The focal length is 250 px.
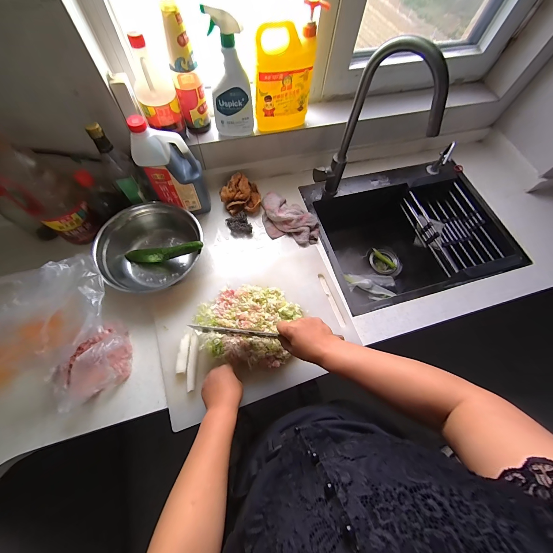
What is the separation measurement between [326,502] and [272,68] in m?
0.78

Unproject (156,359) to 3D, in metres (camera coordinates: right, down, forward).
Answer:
(-0.281, 0.195, 0.582)

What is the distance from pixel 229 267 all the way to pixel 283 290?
16.5 centimetres

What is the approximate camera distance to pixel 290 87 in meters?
0.63

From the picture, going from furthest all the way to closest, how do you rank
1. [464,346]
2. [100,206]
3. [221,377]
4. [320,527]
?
[464,346] > [100,206] > [221,377] > [320,527]

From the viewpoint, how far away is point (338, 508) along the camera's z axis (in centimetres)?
19.8

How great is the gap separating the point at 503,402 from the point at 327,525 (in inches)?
10.80

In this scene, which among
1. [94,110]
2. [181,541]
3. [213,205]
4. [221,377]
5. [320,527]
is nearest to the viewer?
[320,527]

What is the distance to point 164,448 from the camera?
119.5 centimetres

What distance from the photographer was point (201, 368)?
562mm

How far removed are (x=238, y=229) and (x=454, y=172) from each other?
842 mm

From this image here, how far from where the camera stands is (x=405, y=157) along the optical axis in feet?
3.18

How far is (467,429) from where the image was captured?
294mm

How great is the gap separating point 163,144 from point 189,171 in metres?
0.10

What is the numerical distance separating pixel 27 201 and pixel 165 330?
43.8 centimetres

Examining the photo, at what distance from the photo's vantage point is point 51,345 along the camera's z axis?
479 mm

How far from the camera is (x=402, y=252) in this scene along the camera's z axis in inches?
45.74

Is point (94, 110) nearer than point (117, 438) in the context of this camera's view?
Yes

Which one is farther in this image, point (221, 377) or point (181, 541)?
point (221, 377)

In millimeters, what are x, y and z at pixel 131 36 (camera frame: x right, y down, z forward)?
(-286, -475, 490)

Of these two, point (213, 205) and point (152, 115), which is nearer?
point (152, 115)

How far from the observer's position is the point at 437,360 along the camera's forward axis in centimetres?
150.2

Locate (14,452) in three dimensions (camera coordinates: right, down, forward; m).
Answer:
(-0.554, 0.373, 0.526)
